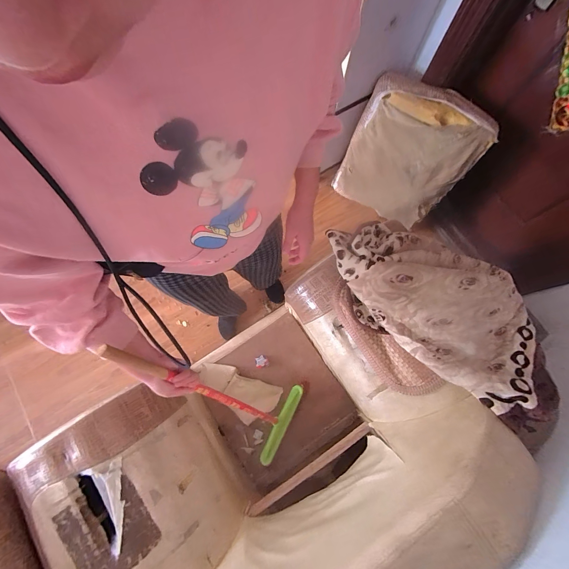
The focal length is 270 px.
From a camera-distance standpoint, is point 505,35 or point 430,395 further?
point 505,35

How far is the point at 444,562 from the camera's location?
0.578 m

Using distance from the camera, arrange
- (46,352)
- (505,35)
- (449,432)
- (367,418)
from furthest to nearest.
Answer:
(46,352)
(505,35)
(367,418)
(449,432)

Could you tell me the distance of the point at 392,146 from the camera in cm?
129.5

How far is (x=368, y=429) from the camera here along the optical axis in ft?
3.220

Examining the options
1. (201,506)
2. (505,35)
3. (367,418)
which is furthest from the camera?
(505,35)

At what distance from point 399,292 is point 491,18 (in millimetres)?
1150

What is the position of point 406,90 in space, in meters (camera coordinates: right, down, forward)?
(0.525, -0.837, 1.168)

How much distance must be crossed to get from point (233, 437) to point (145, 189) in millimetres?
1171

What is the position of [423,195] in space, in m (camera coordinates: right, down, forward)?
(0.738, -0.476, 1.441)

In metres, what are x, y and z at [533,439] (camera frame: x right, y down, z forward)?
(0.690, 0.429, 0.752)

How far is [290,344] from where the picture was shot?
4.347 ft

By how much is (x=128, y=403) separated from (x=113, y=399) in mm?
50

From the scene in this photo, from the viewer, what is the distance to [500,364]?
795 mm

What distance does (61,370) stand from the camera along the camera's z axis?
1332mm

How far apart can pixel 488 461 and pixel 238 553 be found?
73.2cm

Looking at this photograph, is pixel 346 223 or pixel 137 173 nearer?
pixel 137 173

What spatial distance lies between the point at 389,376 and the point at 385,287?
302 millimetres

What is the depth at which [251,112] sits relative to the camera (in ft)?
0.905

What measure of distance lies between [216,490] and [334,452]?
416mm

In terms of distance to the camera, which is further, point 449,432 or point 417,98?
point 417,98

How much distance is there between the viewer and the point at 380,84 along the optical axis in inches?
45.76

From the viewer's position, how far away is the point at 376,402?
0.934 meters
